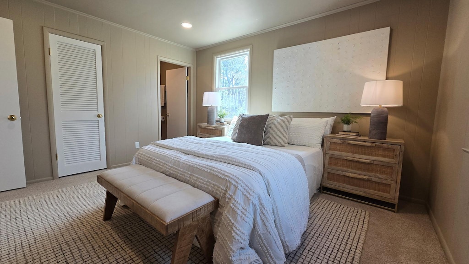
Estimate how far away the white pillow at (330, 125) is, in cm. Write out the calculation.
Opposite edges: (329, 117), (329, 133)
Physical size: about 22.2 cm
Size in the image = 133 - 117 = 16 px
Focal length: about 200 px
Distance = focal length * physical size / size in the image = 200 * 22.2 / 16 = 277.5 cm
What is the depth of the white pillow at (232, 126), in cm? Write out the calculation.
Opposite edges: (235, 115), (228, 137)
Physical size: about 37.9 cm
Size in the image = sqrt((235 - 228)^2 + (137 - 115)^2) = 23 px
Distance = focal length * physical size / size in the image = 200 * 37.9 / 23 = 329.6 cm
